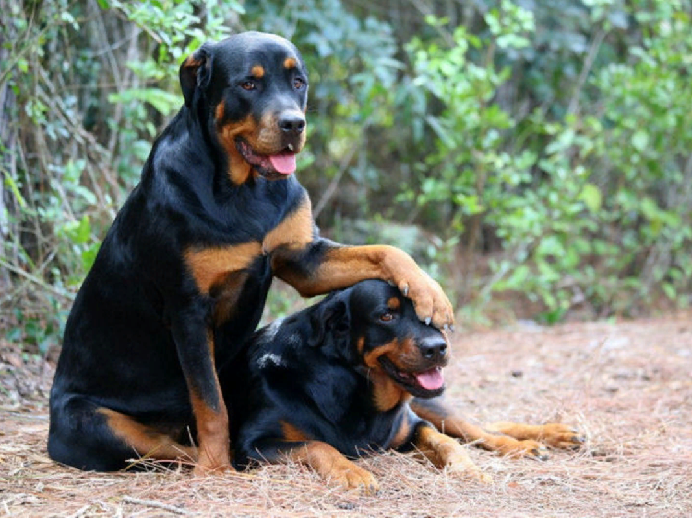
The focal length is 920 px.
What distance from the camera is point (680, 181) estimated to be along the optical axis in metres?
9.25

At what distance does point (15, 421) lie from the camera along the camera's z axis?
462 cm

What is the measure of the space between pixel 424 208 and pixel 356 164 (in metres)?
0.91

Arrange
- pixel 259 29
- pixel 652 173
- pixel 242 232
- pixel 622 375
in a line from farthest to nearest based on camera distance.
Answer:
pixel 652 173
pixel 259 29
pixel 622 375
pixel 242 232

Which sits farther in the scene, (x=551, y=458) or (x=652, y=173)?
(x=652, y=173)

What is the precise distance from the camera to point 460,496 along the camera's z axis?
11.6ft

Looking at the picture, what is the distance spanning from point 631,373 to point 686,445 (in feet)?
5.78

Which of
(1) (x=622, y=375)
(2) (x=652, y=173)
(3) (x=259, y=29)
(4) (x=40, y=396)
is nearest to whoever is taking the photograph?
(4) (x=40, y=396)

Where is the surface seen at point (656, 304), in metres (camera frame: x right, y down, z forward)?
(3.11, 0.45, 9.25)

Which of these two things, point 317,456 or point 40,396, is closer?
point 317,456

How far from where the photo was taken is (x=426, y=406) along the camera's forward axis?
466 centimetres

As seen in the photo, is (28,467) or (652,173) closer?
(28,467)

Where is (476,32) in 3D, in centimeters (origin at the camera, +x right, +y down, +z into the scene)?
(139, -241, 983)

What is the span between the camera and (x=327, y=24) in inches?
297

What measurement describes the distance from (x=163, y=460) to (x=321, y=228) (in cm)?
591

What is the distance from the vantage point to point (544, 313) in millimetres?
8760

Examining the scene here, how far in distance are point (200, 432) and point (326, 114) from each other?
623 centimetres

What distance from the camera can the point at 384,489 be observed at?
3.65 meters

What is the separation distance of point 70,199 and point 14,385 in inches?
55.4

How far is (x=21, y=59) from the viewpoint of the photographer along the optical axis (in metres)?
5.21

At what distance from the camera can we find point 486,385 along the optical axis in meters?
5.96

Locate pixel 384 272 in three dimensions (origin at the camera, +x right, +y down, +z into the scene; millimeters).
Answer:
(163, 59, 3918)

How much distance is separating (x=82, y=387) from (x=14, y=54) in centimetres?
221
